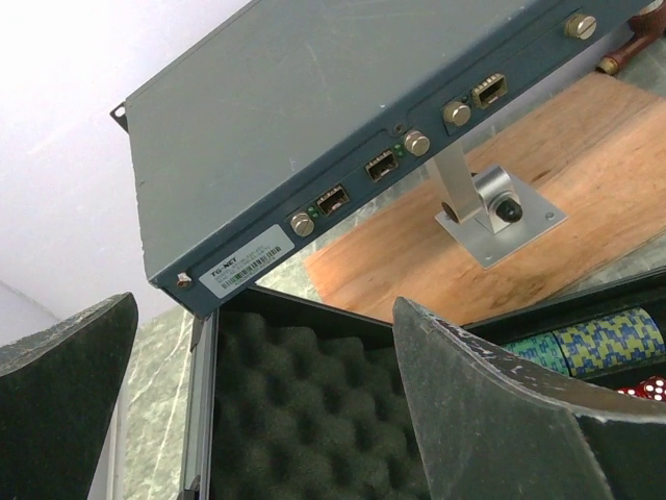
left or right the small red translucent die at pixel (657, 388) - right
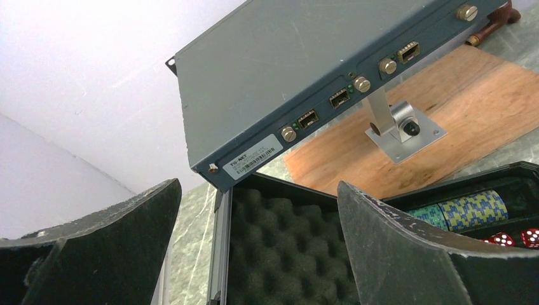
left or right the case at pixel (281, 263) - right
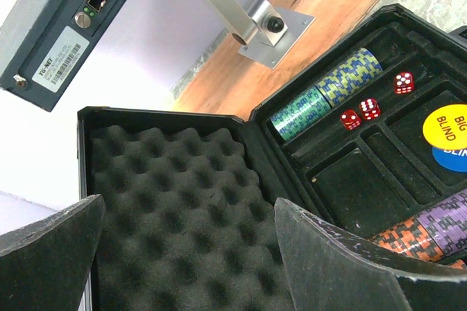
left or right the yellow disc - right
